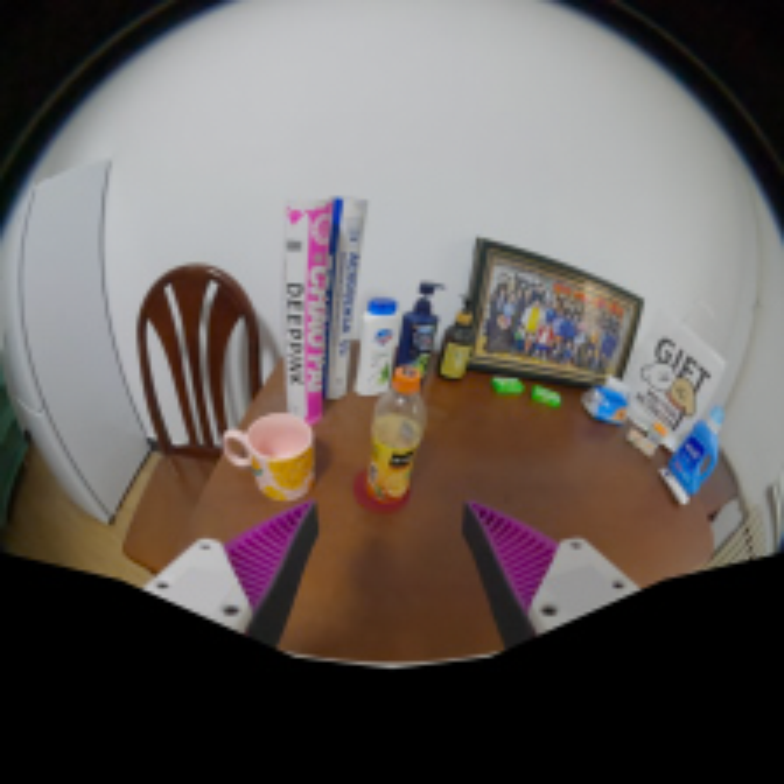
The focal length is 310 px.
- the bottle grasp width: 57 millimetres
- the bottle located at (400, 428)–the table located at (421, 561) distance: 194 millimetres
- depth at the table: 368 millimetres
